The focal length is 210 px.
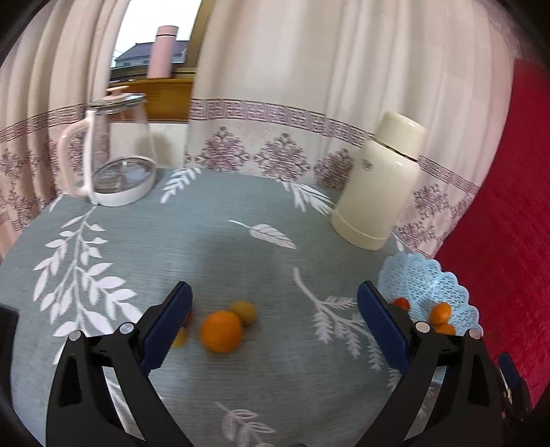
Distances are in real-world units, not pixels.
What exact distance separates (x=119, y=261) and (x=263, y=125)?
42.5cm

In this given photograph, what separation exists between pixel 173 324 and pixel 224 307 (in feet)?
0.45

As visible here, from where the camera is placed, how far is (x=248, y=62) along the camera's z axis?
14.62 inches

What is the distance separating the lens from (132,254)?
231mm

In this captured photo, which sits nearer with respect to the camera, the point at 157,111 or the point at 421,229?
the point at 157,111

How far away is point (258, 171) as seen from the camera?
54.1 centimetres

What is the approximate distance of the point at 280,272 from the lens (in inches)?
10.63

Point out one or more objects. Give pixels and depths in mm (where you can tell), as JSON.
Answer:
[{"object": "glass kettle", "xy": [113, 151]}, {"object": "basket", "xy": [426, 285], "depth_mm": 273}, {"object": "small yellow-green fruit", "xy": [243, 312], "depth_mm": 197}, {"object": "pink bottle", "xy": [163, 51]}, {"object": "cream thermos", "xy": [378, 185], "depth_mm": 311}]

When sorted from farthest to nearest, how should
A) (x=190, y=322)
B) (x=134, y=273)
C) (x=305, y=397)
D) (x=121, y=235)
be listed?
(x=121, y=235), (x=134, y=273), (x=190, y=322), (x=305, y=397)

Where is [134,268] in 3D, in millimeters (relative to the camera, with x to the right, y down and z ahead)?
(-171, 53, 217)

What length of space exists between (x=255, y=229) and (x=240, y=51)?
1.295ft

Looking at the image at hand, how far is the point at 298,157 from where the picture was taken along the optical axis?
51.3 centimetres

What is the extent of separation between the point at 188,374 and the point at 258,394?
65 millimetres

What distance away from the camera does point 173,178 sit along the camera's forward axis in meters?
0.40

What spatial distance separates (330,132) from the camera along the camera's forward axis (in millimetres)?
507

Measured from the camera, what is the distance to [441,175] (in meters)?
0.57

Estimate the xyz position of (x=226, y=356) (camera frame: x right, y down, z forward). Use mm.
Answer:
(-44, 124, 170)

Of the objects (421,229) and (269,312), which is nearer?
(269,312)
